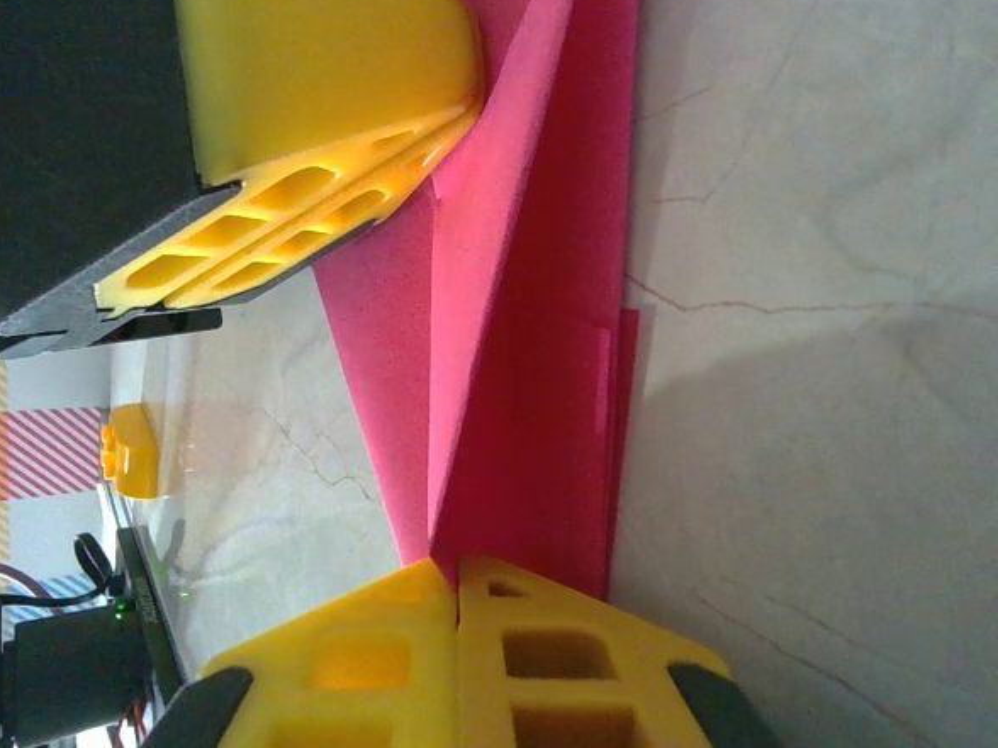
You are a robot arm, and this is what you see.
For the fingertips to be even with the pink paper sheet @ x=476, y=311, the arm must advance 2.3 centimetres.
The left-right offset of the pink paper sheet @ x=476, y=311 with respect to the end effector is 0.3 centimetres right.
In the wrist camera image, pointing straight at the pink paper sheet @ x=476, y=311 requires the gripper to move up.
